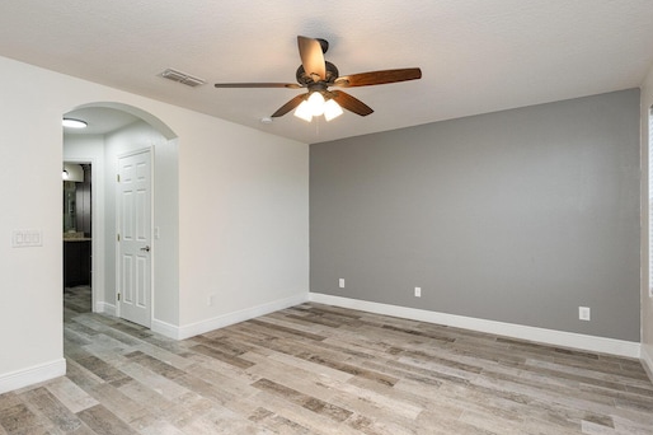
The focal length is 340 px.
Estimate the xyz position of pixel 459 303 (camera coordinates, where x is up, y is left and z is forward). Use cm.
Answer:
(-106, -162, 427)

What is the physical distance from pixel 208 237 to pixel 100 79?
6.21ft

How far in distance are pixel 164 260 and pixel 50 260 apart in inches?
47.1

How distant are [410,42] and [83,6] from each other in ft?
6.72

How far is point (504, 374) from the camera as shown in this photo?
9.74ft

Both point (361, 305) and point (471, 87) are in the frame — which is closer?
point (471, 87)

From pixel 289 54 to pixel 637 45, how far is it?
2476 millimetres

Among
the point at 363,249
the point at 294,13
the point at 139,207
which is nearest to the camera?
the point at 294,13

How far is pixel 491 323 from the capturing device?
4.05 metres

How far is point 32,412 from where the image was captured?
223 cm

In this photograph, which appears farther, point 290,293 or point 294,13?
point 290,293

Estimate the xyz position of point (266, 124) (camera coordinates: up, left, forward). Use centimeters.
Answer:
(119, 78, 439)

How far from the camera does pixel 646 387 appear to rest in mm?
2760

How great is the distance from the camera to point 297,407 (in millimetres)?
2395

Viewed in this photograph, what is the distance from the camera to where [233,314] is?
4313 millimetres

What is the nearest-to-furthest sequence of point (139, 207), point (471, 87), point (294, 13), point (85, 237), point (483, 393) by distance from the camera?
point (294, 13)
point (483, 393)
point (471, 87)
point (139, 207)
point (85, 237)

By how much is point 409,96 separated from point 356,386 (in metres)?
2.71

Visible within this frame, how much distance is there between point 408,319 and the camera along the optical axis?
4.57m

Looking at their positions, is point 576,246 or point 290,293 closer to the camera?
point 576,246

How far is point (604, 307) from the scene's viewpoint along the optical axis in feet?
11.4

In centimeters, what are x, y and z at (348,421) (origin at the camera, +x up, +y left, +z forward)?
(-134, -14, 224)

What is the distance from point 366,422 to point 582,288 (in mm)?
2772

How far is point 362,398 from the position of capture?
8.33 feet
